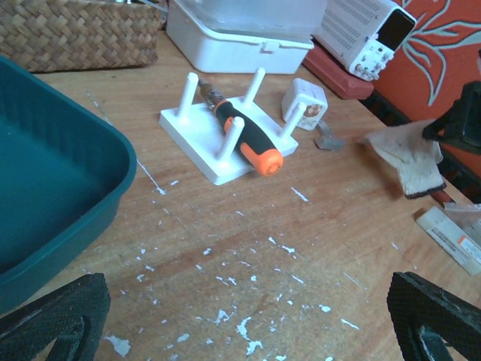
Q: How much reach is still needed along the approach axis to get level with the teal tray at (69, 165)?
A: 17.3 cm.
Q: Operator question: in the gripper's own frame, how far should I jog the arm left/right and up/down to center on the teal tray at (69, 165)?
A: Left: 16.3 cm, then down: 2.8 cm.
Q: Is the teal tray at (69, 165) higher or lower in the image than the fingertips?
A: Higher.
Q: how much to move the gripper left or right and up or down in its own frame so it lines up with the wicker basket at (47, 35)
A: Left: 21.7 cm, then up: 8.1 cm.
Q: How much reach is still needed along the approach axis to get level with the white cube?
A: 39.9 cm.
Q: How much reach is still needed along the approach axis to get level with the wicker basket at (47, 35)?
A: 27.7 cm.
